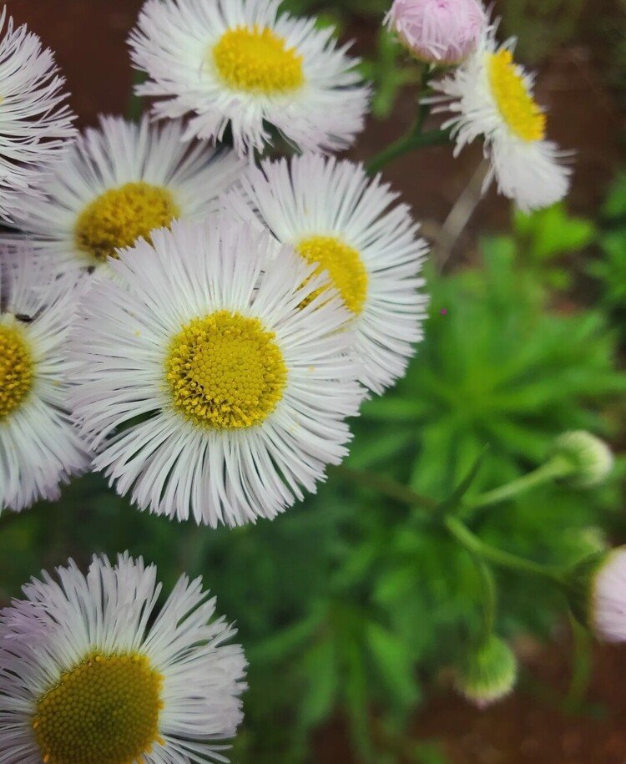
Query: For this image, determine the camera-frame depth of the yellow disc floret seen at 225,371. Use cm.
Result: approx. 7.9 centimeters
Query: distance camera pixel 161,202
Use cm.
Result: approx. 8.8 centimeters
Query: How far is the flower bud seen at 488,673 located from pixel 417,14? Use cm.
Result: approx. 6.0 centimeters
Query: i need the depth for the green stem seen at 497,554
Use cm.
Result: approx. 9.2 centimeters
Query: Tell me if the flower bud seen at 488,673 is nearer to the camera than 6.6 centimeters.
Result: no
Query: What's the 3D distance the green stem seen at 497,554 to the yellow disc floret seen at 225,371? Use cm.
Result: approx. 3.1 centimeters
